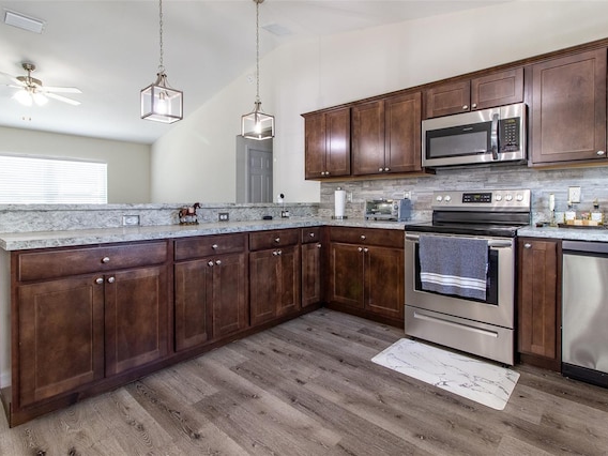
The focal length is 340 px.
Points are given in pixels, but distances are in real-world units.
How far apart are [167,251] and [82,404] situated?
3.22 ft

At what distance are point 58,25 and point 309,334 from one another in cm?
413

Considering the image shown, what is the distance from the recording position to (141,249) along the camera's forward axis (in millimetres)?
2093

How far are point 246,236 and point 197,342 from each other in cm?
89

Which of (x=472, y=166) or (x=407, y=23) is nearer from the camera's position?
(x=472, y=166)

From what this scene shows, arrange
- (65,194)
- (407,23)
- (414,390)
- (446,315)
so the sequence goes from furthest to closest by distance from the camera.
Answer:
(65,194) > (407,23) > (446,315) > (414,390)

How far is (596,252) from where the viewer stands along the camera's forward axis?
6.74ft

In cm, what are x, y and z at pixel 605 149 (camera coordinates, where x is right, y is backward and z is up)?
(201, -228, 53)

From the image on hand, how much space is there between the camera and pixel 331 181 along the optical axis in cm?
420

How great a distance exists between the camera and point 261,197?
5624mm

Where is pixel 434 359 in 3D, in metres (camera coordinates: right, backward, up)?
(0.96, -2.49, -0.97)

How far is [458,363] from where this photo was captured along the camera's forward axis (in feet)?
7.96

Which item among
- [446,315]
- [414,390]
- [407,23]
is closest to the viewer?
[414,390]

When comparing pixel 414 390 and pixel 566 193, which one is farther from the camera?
pixel 566 193

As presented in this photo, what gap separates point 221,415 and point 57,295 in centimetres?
109

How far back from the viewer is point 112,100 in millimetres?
5376

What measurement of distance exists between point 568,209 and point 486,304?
1.06 m

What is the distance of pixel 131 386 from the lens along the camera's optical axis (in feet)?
6.82

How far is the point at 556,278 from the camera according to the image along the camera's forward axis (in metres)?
2.22

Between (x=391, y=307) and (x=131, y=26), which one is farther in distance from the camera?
(x=131, y=26)

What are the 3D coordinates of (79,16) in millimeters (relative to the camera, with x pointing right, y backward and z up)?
(-2376, -3500, 2238)

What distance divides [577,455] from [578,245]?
1.18 meters

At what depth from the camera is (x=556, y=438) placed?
1637 mm
